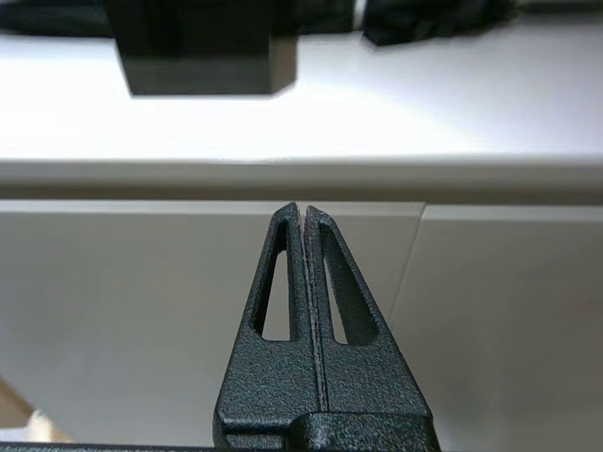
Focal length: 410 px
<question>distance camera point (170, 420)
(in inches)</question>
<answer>About 27 in.</answer>
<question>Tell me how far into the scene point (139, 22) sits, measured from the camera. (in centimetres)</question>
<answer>Roughly 32 cm.</answer>
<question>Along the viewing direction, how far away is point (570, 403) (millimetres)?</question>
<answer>It's about 579 mm away.</answer>
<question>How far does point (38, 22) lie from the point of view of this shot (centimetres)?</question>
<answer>Point (38, 22) sits about 47 cm away.</answer>
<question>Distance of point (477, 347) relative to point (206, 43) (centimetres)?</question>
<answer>It's about 43 cm.</answer>
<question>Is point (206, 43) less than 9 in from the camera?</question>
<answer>Nope.</answer>
